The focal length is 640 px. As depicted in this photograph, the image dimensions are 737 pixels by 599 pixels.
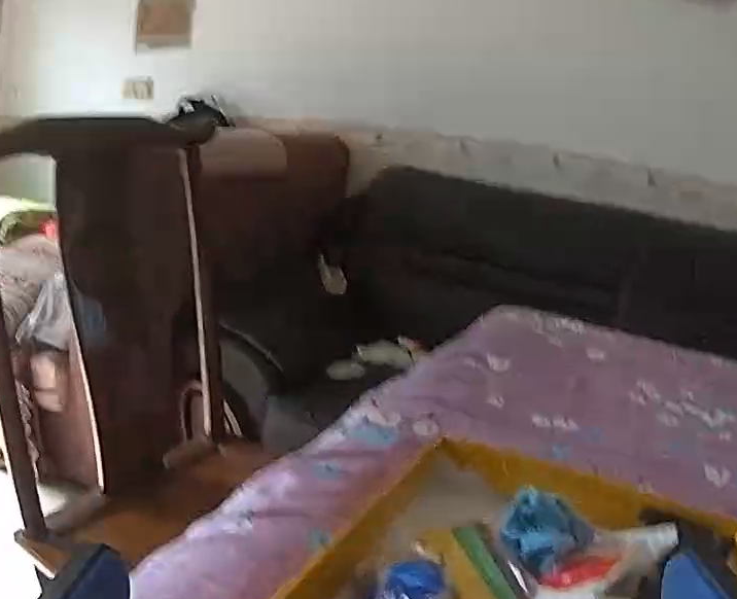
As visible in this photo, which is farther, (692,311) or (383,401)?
(692,311)

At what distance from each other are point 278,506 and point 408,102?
1.793 meters

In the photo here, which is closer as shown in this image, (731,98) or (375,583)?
(375,583)

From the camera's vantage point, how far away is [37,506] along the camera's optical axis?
27.64 inches

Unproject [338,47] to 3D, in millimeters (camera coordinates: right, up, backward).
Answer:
(-109, 866, -2055)

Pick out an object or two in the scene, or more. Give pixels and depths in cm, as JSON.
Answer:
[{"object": "purple flowered cloth", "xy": [618, 392], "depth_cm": 65.8}]

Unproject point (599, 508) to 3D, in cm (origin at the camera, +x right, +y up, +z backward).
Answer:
(15.7, -14.0, -39.3)

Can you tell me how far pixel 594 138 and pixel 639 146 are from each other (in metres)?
0.140

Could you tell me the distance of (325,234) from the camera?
1.933 meters

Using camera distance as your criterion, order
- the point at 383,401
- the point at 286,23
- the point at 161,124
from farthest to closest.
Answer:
the point at 286,23
the point at 161,124
the point at 383,401

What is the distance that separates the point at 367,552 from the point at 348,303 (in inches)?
54.98

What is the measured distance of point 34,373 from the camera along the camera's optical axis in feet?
4.806

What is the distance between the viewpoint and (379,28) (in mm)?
1984

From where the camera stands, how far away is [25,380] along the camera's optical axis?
1468 mm

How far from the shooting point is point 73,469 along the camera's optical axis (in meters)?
1.494

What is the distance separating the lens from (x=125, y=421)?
0.822 m

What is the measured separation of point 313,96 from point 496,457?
1.909 m

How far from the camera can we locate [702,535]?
1.138ft
